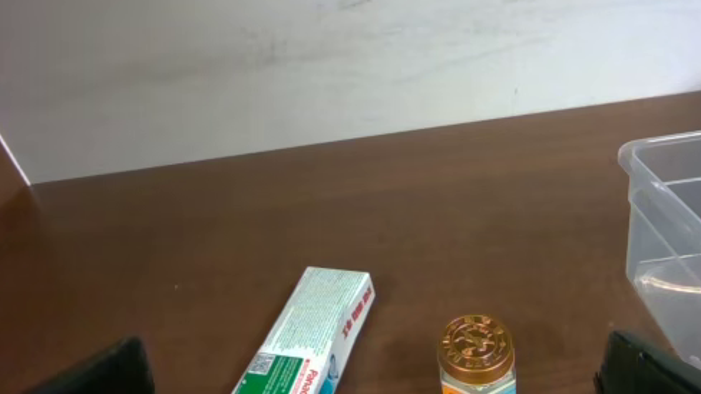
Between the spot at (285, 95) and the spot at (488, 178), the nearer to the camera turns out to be the spot at (488, 178).
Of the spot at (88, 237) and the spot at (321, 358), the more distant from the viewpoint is the spot at (88, 237).
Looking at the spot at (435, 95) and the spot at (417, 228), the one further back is the spot at (435, 95).
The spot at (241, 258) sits forty-four centimetres from the camera.
